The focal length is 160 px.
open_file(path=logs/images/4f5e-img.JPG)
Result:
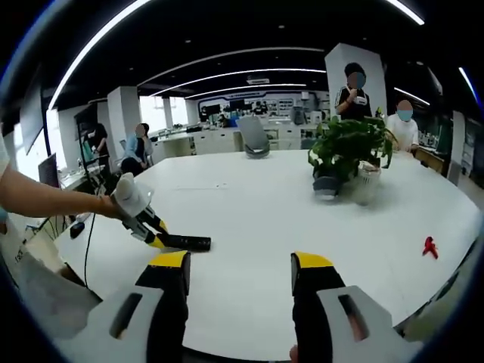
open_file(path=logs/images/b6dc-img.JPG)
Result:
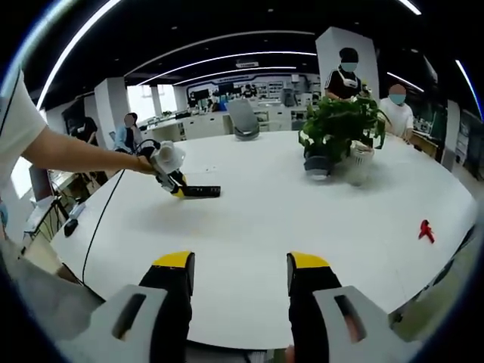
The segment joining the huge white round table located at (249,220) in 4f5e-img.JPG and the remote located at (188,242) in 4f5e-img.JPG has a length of 18.7 cm.
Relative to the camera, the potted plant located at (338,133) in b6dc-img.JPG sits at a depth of 45.7 cm.
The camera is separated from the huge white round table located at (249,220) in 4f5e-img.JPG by 45.7 cm.
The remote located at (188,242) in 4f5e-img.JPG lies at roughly 35.8 cm from the camera.
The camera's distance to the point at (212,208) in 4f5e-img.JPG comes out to 53.5 cm.
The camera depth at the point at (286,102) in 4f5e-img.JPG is 440.2 cm.
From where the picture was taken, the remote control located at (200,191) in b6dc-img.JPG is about 49.2 cm away.
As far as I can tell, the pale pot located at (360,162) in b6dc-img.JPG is 39.3 cm from the camera.
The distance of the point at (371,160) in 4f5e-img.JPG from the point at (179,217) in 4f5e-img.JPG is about 70.5 cm.
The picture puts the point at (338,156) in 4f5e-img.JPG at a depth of 49.3 cm.
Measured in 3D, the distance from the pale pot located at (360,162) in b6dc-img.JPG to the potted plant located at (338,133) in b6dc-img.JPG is 13.1 cm.
